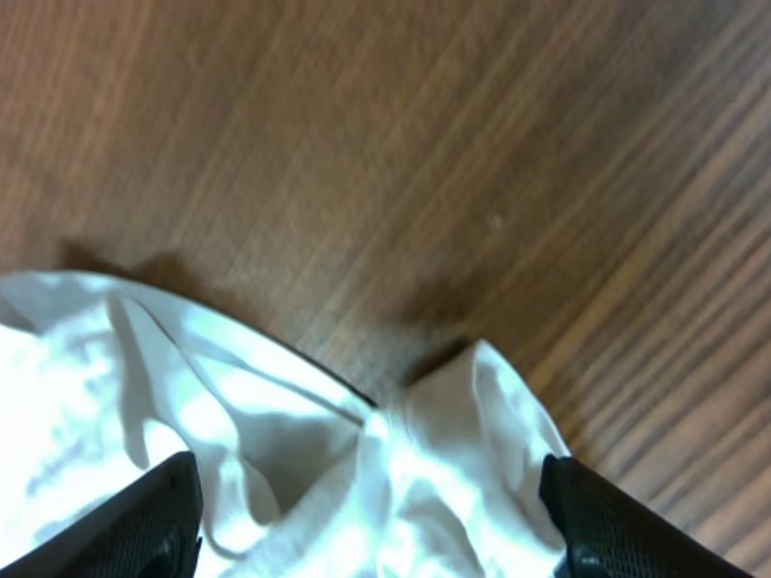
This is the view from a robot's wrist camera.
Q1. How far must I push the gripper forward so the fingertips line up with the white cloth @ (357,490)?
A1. 0.5 in.

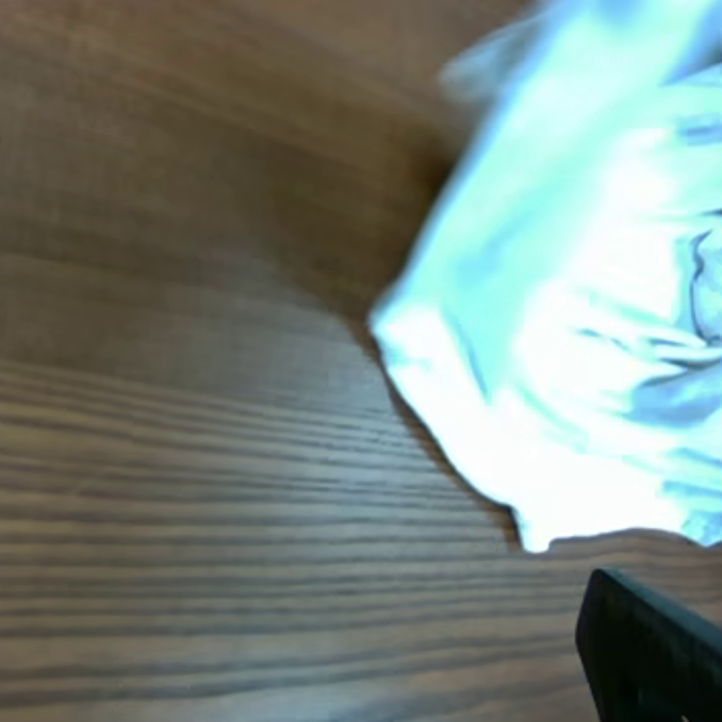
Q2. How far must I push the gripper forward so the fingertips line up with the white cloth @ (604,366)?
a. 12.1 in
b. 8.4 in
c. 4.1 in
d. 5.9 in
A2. a

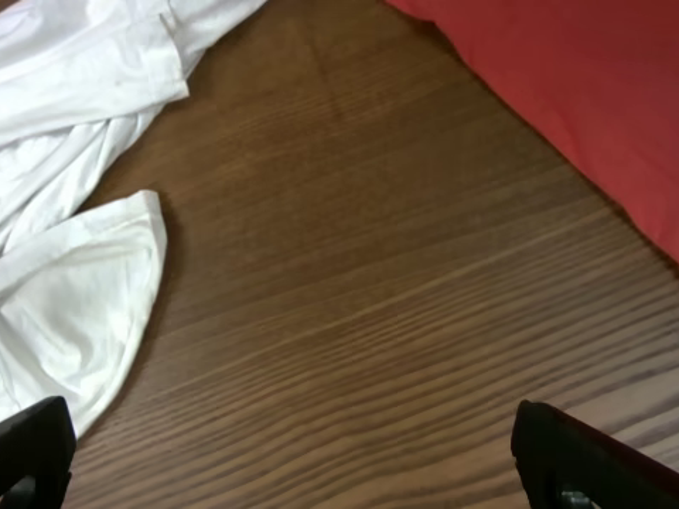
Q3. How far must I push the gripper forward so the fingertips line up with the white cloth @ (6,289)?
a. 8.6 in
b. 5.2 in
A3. a

